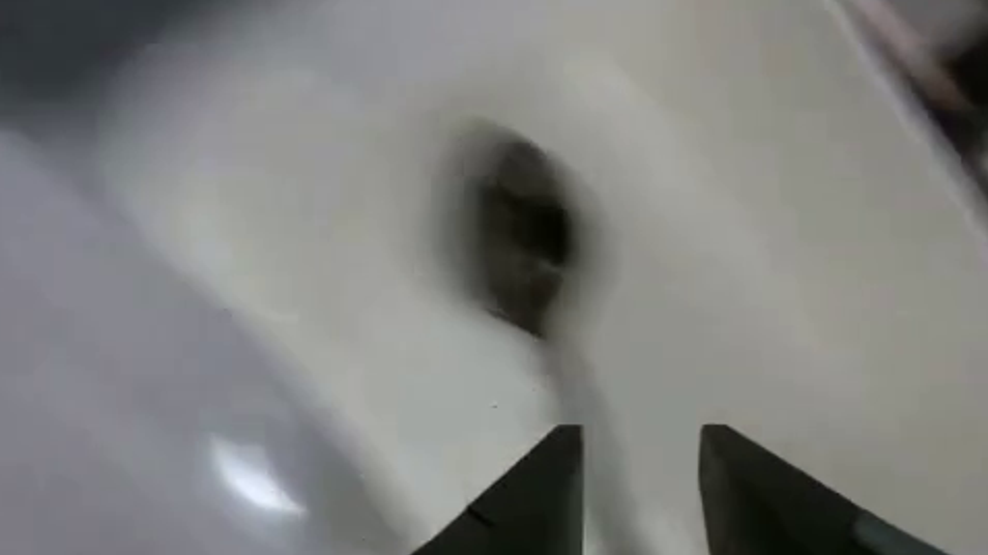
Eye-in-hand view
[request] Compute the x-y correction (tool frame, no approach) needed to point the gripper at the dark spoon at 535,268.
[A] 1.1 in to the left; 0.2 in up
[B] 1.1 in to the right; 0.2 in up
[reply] A
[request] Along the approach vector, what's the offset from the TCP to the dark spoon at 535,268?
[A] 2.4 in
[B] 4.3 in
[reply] B
